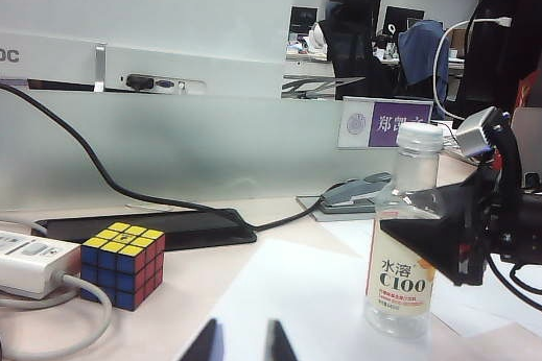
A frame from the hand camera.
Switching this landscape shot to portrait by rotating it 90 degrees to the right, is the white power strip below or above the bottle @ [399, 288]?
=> above
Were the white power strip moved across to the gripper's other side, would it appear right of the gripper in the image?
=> yes
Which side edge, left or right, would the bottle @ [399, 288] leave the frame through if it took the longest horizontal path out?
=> left
